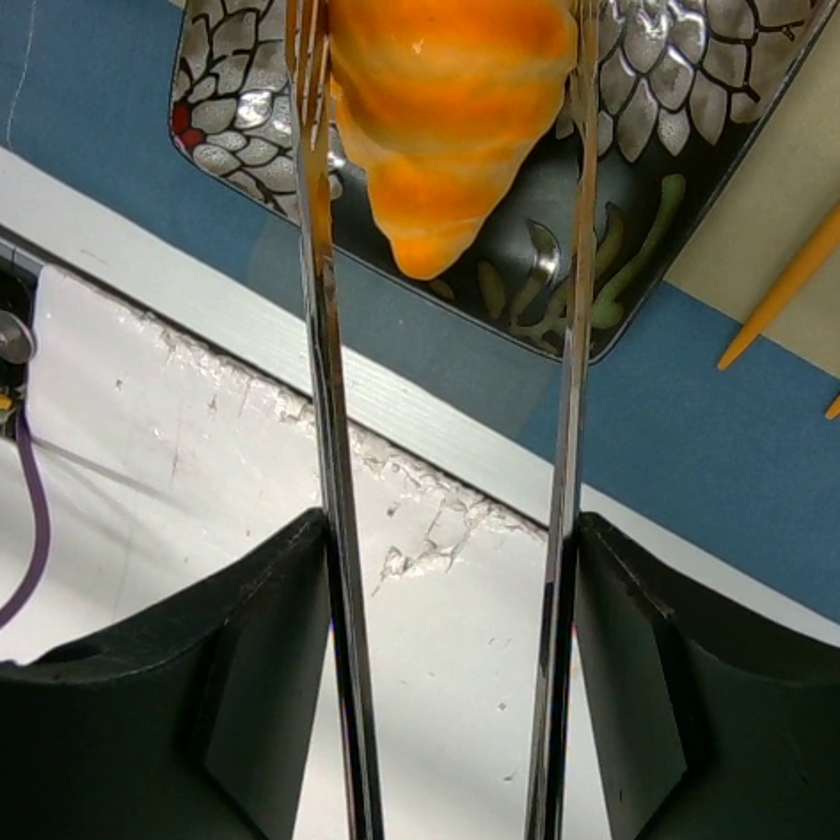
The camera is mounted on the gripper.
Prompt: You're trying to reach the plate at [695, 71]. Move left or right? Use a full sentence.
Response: To bring the tool in line with the plate at [695, 71], nudge it right.

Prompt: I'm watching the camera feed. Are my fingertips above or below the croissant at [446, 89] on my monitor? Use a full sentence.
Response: The fingertips appear below the croissant at [446, 89] in the image.

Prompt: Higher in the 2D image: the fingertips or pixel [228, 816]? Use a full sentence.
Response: In the 2D image, the fingertips appear higher than pixel [228, 816].

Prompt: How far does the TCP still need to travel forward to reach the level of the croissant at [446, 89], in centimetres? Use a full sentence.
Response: Counting only the direction the gripper points, the croissant at [446, 89] is ahead of the jaw tips by 9.2 cm.

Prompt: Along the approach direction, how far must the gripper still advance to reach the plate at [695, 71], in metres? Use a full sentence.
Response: The along-axis distance from the fingertips to the plate at [695, 71] works out to 0.148 m.

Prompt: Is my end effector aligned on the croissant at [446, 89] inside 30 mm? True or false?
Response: false

